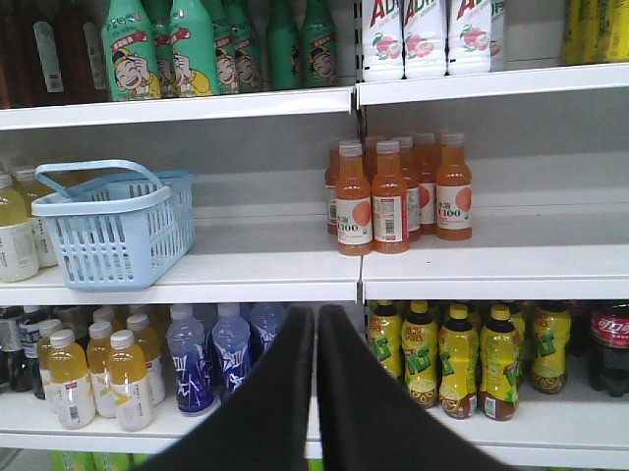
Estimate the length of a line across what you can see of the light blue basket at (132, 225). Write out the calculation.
Real size ~ 25.6 cm
Edge pixels: (47, 225), (193, 225)
Size in pixels = 193 - 47 = 146 px
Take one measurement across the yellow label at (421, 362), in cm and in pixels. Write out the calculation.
Real size ~ 5.4 cm
Edge pixels: (405, 362), (435, 362)
Size in pixels = 435 - 405 = 30 px
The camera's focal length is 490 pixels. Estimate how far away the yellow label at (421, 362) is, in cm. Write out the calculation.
Distance = focal length * real size / size in pixels = 490 * 5.4 / 30 = 88.2 cm
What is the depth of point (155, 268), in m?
0.797
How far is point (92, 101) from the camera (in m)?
1.023
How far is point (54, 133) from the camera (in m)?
1.127
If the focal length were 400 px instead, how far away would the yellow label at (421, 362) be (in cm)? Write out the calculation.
Distance = focal length * real size / size in pixels = 400 * 5.4 / 30 = 72.0 cm
